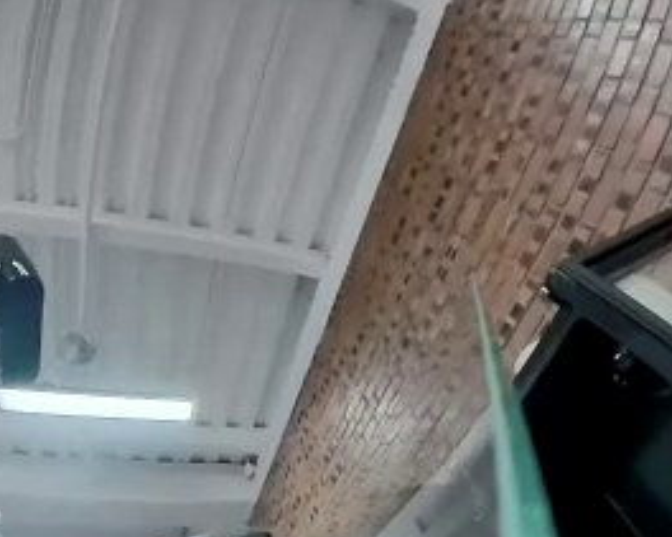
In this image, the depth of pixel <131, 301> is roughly 6.9 ft.
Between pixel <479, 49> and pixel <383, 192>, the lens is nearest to pixel <479, 49>.
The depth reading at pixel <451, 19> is 5.1 ft.
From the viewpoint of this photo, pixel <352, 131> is 7.1 ft away.
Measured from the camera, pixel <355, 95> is 6.9 ft away.
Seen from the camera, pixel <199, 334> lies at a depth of 7.7 ft.
